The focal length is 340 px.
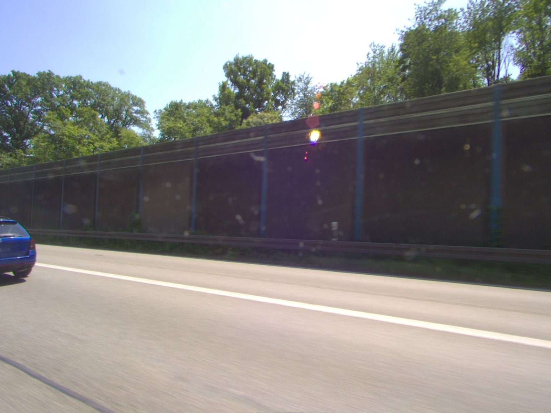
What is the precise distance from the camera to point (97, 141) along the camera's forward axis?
50389 mm

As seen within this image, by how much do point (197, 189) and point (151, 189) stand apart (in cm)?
338

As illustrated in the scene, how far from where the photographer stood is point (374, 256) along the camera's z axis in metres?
10.3

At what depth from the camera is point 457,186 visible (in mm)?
9653

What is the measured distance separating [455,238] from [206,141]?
36.0 ft

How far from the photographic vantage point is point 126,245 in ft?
53.0

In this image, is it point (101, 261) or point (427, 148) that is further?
point (101, 261)

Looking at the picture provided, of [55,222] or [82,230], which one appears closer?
[82,230]

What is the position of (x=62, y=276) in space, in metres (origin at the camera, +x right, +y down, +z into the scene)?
(-5.25, 1.68, 8.59)

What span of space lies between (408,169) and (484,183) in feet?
6.97

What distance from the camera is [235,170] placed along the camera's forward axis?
14570 millimetres

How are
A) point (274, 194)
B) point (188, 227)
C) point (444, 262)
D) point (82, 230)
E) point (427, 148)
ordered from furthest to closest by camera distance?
point (82, 230), point (188, 227), point (274, 194), point (427, 148), point (444, 262)

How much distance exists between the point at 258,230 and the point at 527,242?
8.90 metres

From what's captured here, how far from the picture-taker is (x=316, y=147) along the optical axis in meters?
12.3

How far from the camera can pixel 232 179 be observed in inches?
572

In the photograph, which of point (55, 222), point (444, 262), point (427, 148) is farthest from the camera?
point (55, 222)

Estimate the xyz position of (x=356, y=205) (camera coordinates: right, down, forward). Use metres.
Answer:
(2.78, -0.03, 11.40)

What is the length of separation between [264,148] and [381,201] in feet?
17.3

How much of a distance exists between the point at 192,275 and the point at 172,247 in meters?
6.51

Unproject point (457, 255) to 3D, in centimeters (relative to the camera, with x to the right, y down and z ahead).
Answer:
(462, 119, 837)

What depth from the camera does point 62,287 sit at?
7373mm

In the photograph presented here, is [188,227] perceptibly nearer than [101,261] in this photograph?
No

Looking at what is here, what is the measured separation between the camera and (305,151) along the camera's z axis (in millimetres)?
12601
